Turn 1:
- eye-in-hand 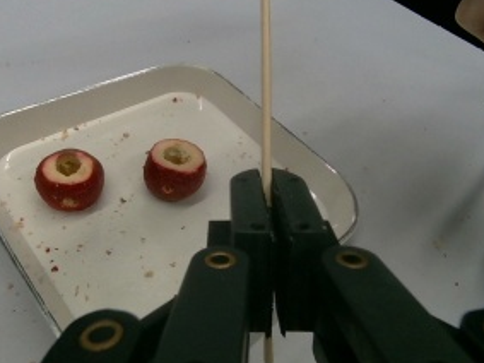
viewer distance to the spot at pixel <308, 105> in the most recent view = 27.2 cm
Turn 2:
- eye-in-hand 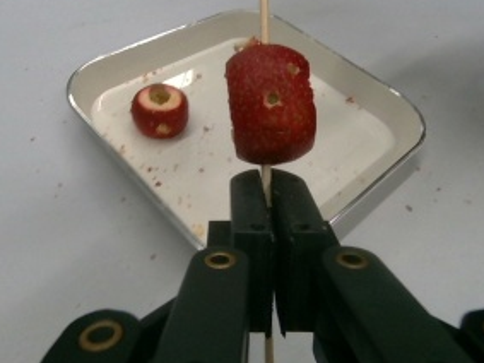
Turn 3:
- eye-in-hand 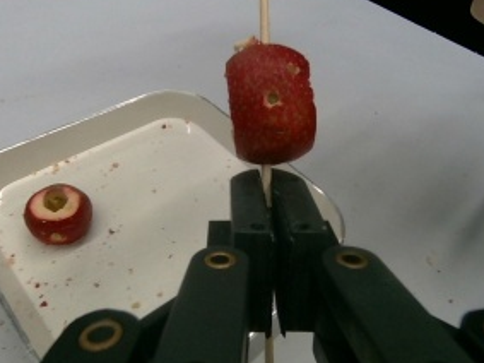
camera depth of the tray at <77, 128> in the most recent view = 20.6 cm
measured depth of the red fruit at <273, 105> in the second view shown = 7.4 cm
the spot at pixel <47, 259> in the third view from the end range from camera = 15.0 cm
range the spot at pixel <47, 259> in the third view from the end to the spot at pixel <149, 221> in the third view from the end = 4.6 cm
